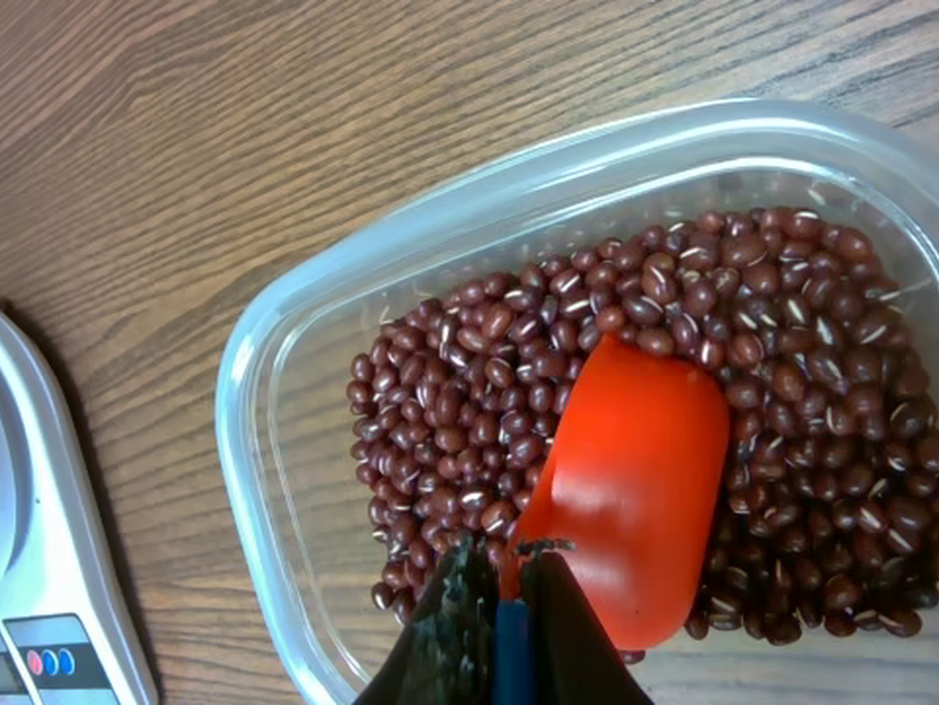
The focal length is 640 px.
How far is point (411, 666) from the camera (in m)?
0.060
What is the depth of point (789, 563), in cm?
13.2
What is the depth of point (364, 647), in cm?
23.9
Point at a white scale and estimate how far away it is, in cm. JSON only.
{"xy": [36, 643], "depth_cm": 30.1}
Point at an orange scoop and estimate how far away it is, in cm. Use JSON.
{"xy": [623, 500], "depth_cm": 11.8}
